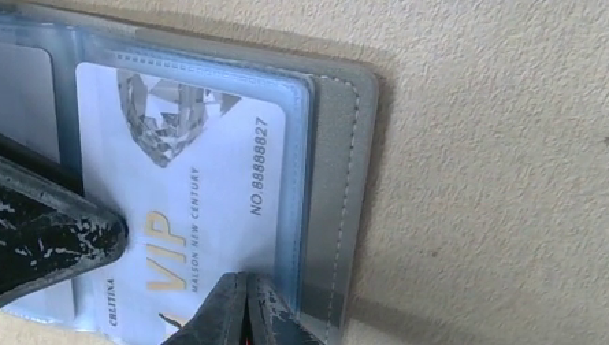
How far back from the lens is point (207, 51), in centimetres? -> 13.8 cm
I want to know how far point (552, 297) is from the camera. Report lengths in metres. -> 0.129 m
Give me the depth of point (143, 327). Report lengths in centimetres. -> 17.1 cm
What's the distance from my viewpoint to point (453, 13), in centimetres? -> 11.8 cm
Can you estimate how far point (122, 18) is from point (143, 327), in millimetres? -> 88 mm
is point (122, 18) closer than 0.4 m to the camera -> yes
